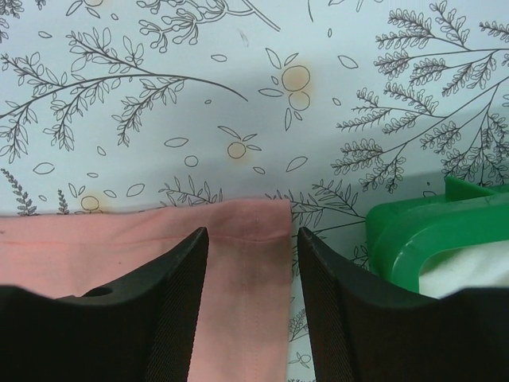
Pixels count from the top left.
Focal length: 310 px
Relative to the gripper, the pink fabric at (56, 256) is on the left.
